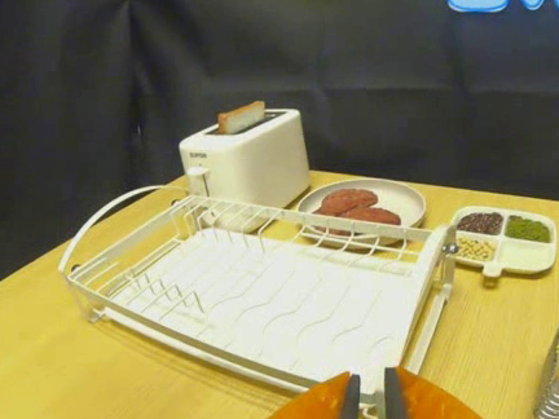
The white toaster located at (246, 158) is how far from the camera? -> approx. 616 mm
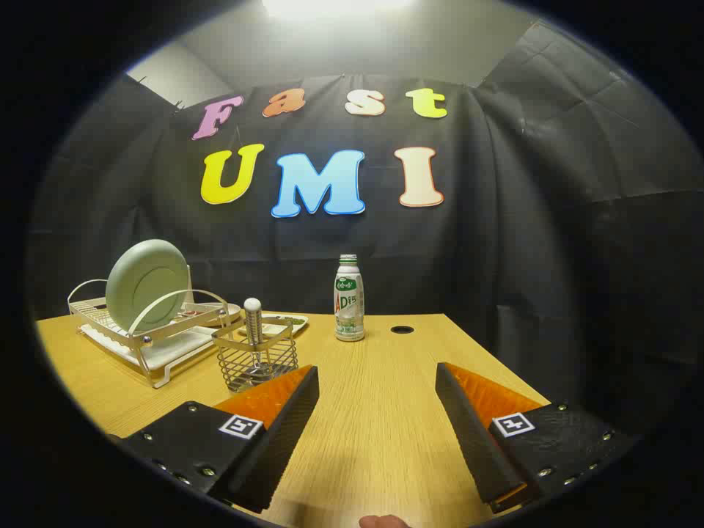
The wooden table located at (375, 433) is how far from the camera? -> approx. 175 mm
